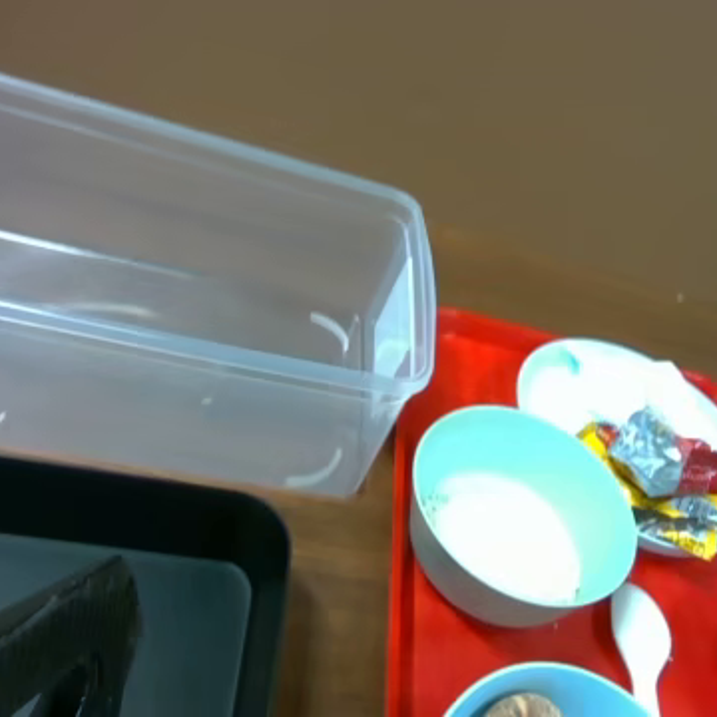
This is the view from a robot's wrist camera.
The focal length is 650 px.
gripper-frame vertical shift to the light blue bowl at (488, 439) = 12.8cm down
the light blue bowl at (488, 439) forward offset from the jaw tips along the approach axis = 23.9cm
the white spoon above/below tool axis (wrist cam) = 19.6cm down
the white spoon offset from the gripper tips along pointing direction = 16.7cm
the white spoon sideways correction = 9.5cm right
